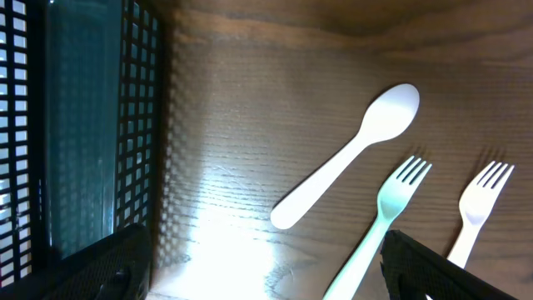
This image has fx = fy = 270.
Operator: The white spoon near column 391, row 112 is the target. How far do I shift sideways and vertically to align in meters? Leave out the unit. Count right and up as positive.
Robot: 0.101, 0.009
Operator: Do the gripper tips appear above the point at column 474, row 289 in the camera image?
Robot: yes
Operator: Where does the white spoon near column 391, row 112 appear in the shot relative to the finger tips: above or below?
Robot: above
